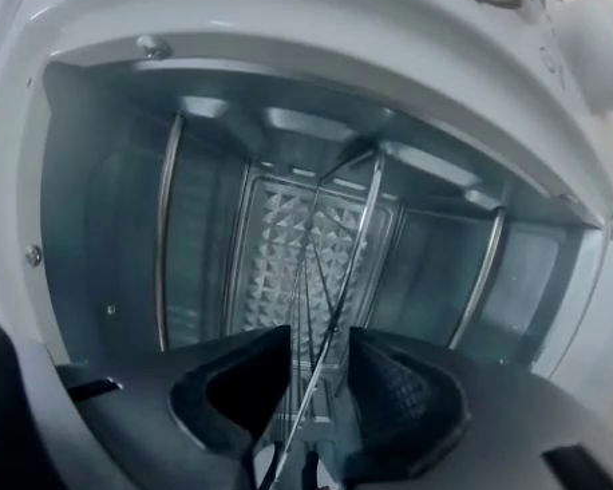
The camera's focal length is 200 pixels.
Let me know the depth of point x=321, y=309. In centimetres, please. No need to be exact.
Point x=321, y=309 sits about 31 cm away.
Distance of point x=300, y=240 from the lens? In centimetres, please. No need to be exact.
It's 28 cm away.
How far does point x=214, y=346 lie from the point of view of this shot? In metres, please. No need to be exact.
Approximately 0.07 m.
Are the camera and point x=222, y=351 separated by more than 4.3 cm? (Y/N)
Y.
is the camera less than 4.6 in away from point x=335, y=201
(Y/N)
N.
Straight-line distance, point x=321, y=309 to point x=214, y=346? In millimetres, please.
~256 mm
